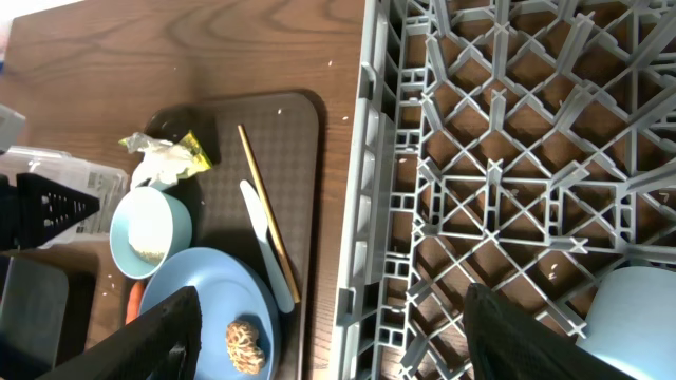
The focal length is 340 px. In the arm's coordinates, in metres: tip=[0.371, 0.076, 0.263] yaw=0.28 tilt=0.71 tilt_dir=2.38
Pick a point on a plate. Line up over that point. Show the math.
Plate: at (236, 297)
Going straight down, the gripper lands at: (443, 268)
Error right in the picture ≈ -0.252 m
Error up in the picture ≈ -0.043 m
Picture right, in the arm's axes = (cos(yaw), sin(yaw)) = (cos(0.28), sin(0.28)) = (0.961, 0.276)
Picture up, in the arm's axes = (-sin(yaw), cos(yaw)) = (-0.276, 0.961)
Move = error right × picture right + error up × picture up = -0.252 × (0.961, 0.276) + (-0.043) × (-0.276, 0.961) = (-0.230, -0.111) m
Target = tip + move = (0.371, 0.076) + (-0.230, -0.111) = (0.141, -0.035) m
Length of the move = √((-0.230)² + (-0.111)²) = 0.255 m
Already lined up (within 0.02 m)? 0.255 ≥ 0.02, so no
